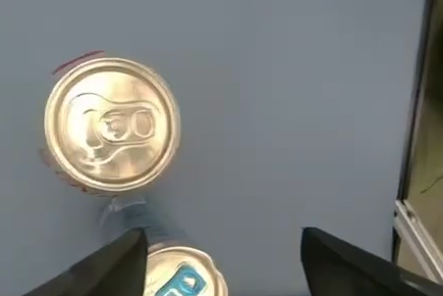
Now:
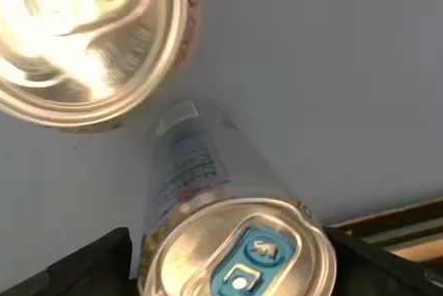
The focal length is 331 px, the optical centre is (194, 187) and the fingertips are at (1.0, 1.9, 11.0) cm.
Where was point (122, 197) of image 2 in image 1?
[60, 249]
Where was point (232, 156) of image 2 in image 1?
[169, 227]
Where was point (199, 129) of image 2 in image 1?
[145, 211]
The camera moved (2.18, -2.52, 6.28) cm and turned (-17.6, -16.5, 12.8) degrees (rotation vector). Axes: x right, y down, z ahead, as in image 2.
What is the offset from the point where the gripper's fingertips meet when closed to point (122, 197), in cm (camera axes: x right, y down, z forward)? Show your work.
Match in image 1: (60, 249)
Lens distortion: small
With the camera's turn undone = (60, 249) rotated by (17.6, 16.5, -12.8) degrees = (168, 162)
Shift in x = 168 - 122 = 46 px
Pixels from centre = 168 - 194 = -26 px
Depth = (focal length * move right - pixels from centre * move ahead) / shift = (331 * 2.18 - (-26) * 6.28) / 46 = (721.58 - (-163.28)) / 46 = 884.86 / 46 = 19.2 cm
Right of the camera = (x - centre x) * depth / focal length = (122 - 194) * 19.2 / 331 = -4.2 cm
Down from the camera = (y - centre y) * depth / focal length = (197 - 187) * 19.2 / 331 = 0.6 cm
From the fingertips = (right, down, depth) - fingertips = (-4.2, 0.6, 19.2) - (1.0, 1.9, 11.0) = (-5.2, -1.3, 8.2) cm
Between the fingers? no
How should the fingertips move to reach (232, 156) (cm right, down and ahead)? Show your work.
Match in image 1: (169, 227)
Lens distortion: small
With the camera's turn undone = (169, 227) rotated by (17.6, 16.5, -12.8) degrees = (264, 118)
Shift in y = 118 - 156 = -38 px
Pixels from centre = 118 - 187 = -69 px
Depth = (focal length * move down - pixels from centre * move ahead) / shift = (331 * (-2.52) - (-69) * 6.28) / (-38) = (-834.12 - (-433.32)) / (-38) = -400.8 / (-38) = 10.5 cm
Right of the camera = (x - centre x) * depth / focal length = (232 - 194) * 10.5 / 331 = 1.2 cm
Down from the camera = (y - centre y) * depth / focal length = (156 - 187) * 10.5 / 331 = -1.0 cm
From the fingertips = (right, down, depth) - fingertips = (1.2, -1.0, 10.5) - (1.0, 1.9, 11.0) = (0.2, -2.9, -0.5) cm
Between the fingers? no
